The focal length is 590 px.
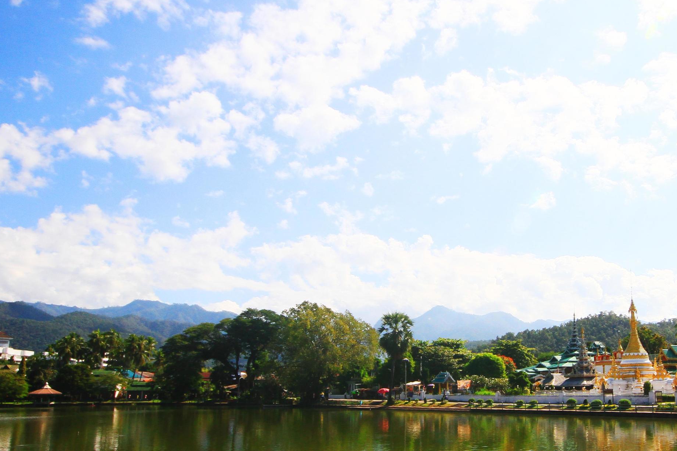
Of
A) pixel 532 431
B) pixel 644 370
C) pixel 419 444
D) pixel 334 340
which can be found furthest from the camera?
pixel 334 340

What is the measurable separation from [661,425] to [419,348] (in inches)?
1562

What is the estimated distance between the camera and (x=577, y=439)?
2464cm

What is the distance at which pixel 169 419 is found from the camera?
1629 inches

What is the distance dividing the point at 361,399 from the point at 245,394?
13.4m

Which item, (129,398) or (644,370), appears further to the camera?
(129,398)

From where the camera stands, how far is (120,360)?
7334cm

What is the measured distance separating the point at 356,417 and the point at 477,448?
886 inches

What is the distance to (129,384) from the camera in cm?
7512

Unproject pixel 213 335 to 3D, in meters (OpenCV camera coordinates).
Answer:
(-14.24, 12.92, 69.88)

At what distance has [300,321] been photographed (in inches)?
2303

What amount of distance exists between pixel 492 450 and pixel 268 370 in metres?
42.9

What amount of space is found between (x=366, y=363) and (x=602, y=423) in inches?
1163

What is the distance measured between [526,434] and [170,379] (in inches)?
1889

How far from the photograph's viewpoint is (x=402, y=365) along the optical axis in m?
61.4

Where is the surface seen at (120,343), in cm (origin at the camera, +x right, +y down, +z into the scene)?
(-2543, 1424, 7285)

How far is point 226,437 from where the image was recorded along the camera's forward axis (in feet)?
92.8

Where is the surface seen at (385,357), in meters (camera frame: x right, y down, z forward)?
(5.88, 16.23, 70.67)

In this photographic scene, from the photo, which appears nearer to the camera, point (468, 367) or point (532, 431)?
point (532, 431)

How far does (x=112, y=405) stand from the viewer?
64.0m

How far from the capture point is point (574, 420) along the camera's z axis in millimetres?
35395

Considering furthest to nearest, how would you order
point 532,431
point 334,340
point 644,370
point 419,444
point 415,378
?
point 415,378 → point 334,340 → point 644,370 → point 532,431 → point 419,444
